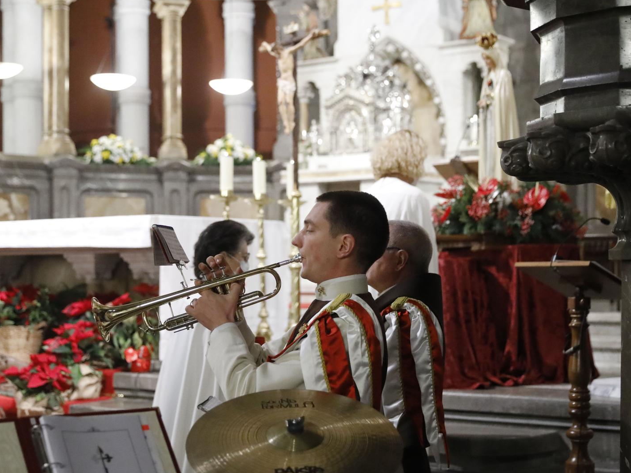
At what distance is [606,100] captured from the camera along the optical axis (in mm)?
2128

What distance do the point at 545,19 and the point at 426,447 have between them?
134 cm

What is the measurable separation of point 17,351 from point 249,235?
126 inches

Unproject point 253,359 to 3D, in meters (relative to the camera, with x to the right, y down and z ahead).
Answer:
(-0.15, 0.29, 2.33)

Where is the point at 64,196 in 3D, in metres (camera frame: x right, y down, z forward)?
(-3.12, -0.50, 12.26)

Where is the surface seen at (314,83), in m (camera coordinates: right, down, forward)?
(-0.01, -1.96, 12.62)

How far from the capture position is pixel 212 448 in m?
1.63

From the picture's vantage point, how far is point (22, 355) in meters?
6.27

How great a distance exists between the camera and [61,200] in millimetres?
12247

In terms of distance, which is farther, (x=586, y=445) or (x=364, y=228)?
(x=586, y=445)

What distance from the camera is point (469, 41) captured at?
11.4 meters

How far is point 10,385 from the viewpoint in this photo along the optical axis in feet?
19.3

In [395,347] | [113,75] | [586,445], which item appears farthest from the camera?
[113,75]

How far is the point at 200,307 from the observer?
2.36 metres

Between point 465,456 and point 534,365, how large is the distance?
4.15ft

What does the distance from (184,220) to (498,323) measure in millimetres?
2003

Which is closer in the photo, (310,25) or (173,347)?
(173,347)

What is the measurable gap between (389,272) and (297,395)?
1.48 metres

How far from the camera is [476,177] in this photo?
9.33m

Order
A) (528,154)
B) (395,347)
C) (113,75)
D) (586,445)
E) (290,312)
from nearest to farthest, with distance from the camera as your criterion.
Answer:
(528,154)
(395,347)
(586,445)
(290,312)
(113,75)

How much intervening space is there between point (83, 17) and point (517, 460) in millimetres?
11303

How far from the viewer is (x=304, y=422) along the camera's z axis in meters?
1.68
